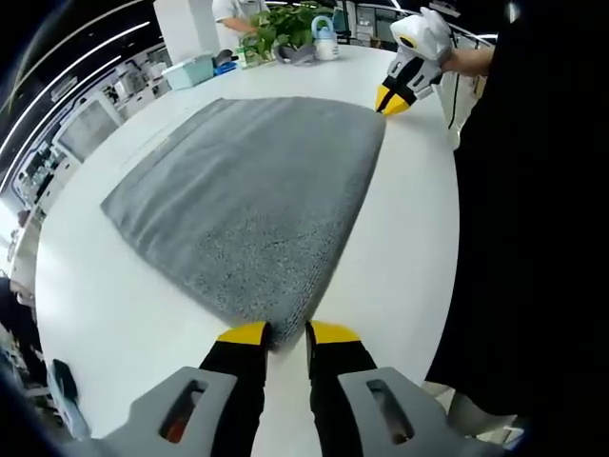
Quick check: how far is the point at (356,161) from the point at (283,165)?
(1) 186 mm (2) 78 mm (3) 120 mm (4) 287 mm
(2) 78 mm
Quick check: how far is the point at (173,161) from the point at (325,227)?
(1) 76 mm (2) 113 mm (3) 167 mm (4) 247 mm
(4) 247 mm
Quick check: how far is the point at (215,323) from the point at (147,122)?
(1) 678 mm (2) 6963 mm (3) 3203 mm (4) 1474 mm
(1) 678 mm
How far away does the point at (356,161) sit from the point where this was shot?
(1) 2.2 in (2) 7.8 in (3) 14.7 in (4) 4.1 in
(2) 7.8 in
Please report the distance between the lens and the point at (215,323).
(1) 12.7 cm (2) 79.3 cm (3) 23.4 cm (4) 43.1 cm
(1) 12.7 cm
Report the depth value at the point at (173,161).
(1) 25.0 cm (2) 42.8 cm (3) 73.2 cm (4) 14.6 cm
(1) 25.0 cm
